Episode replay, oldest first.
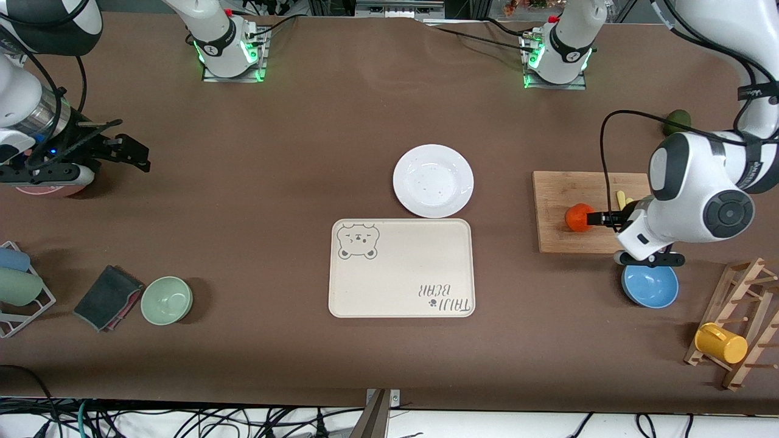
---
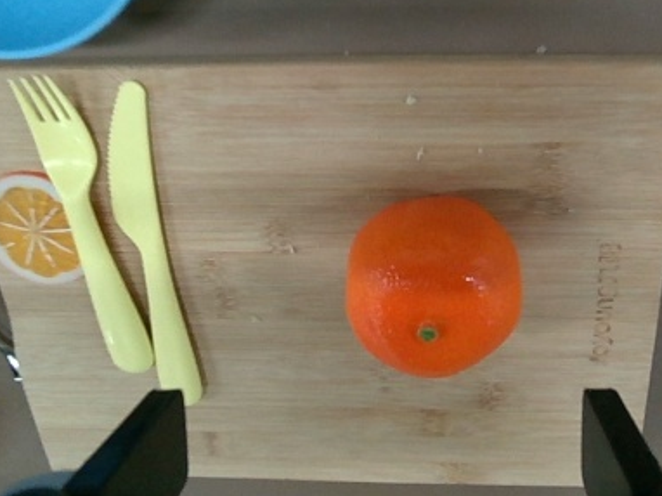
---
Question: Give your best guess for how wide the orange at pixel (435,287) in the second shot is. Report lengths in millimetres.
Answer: 70 mm

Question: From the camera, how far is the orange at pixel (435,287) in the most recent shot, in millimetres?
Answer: 254 mm

